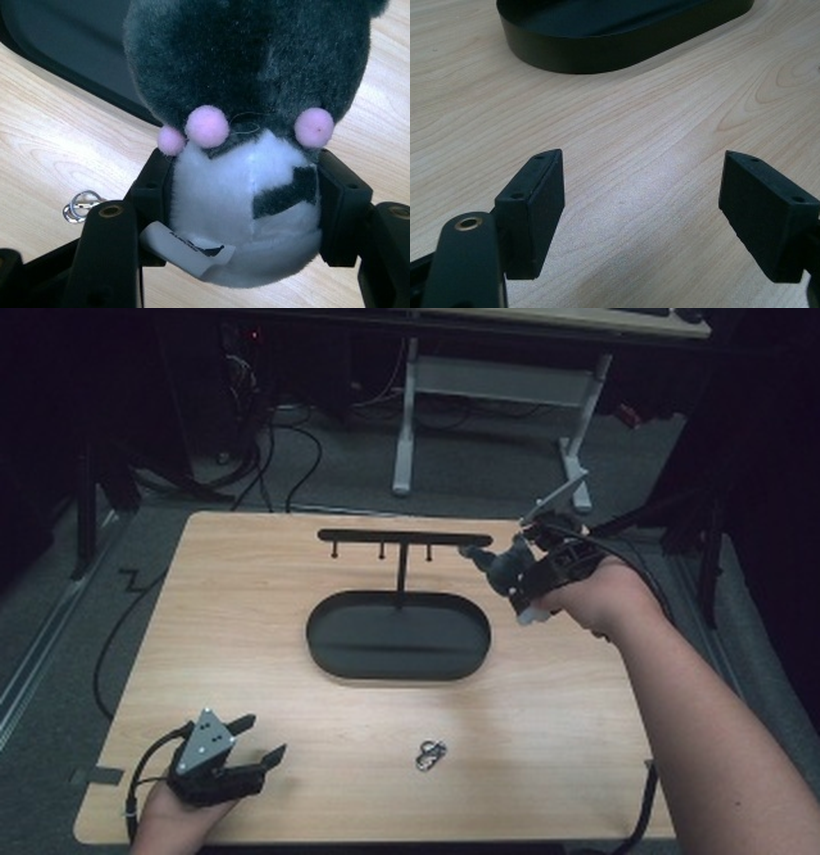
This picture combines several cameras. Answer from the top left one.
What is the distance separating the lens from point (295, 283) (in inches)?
11.70

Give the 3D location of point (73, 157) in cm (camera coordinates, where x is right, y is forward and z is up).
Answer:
(-14.4, 31.2, -0.4)

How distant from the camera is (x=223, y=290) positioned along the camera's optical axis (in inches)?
11.99

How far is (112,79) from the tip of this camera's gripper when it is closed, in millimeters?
237

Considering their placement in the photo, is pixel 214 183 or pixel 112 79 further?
pixel 112 79

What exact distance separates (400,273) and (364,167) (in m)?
0.27

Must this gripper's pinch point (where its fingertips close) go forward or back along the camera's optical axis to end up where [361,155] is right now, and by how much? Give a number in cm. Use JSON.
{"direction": "forward", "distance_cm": 17.2}

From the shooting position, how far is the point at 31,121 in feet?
1.03

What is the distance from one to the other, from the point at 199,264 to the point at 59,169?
0.29m

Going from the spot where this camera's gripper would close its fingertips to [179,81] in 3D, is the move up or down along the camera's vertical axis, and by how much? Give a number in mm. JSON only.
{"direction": "up", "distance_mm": 25}

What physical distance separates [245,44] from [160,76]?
0.02 m

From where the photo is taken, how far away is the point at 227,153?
3.00 inches

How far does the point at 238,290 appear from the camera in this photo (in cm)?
30.2

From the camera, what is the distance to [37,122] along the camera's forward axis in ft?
1.03

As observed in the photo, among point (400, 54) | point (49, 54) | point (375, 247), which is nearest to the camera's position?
point (375, 247)

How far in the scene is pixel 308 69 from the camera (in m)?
0.07

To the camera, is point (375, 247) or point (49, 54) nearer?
point (375, 247)

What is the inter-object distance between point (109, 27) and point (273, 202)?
0.29m

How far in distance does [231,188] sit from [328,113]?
33 millimetres

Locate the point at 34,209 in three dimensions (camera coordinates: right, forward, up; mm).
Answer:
(-193, 320, -63)

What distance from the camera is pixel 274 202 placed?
75 mm

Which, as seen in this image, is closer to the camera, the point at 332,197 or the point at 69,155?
the point at 332,197

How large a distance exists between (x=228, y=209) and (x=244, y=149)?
1.7 centimetres

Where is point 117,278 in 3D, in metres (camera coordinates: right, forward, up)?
(-0.016, 0.052, -0.023)

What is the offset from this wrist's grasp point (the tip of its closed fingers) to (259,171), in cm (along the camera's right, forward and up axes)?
(0.1, -3.8, 0.2)

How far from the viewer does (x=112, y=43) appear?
0.30m

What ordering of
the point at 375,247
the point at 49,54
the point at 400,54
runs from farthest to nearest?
the point at 49,54
the point at 400,54
the point at 375,247
